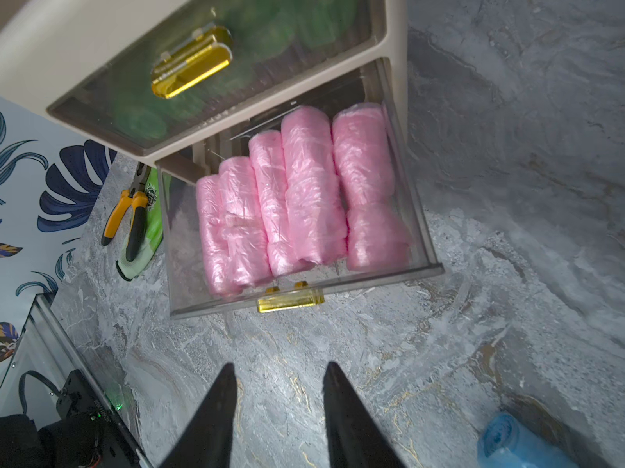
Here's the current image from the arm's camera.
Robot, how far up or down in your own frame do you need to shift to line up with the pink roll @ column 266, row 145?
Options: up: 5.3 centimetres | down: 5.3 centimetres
up: 5.3 centimetres

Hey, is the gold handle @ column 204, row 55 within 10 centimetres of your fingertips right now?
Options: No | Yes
No

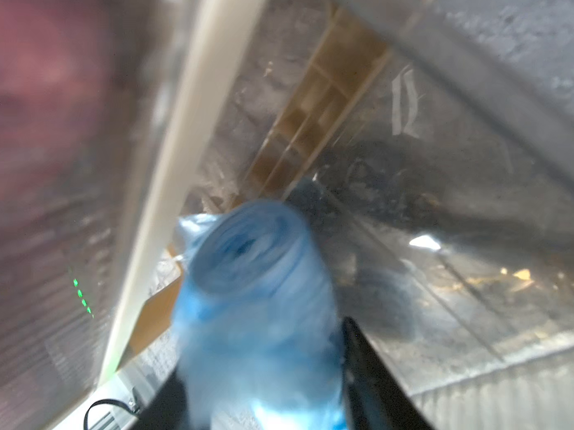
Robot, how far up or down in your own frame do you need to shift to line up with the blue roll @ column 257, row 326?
Up: 1.6 centimetres

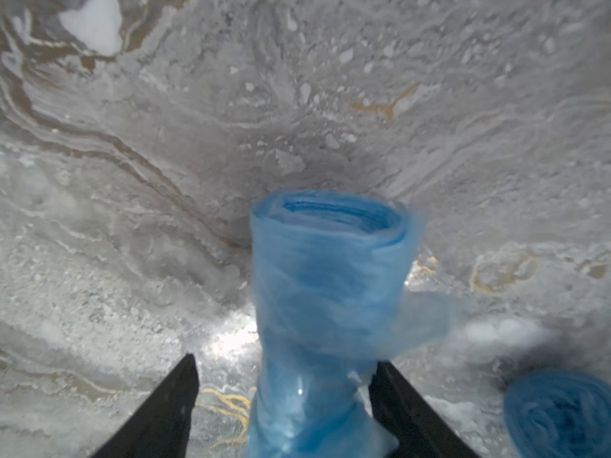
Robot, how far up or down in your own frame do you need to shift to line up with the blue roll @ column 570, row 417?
Down: 0.4 centimetres

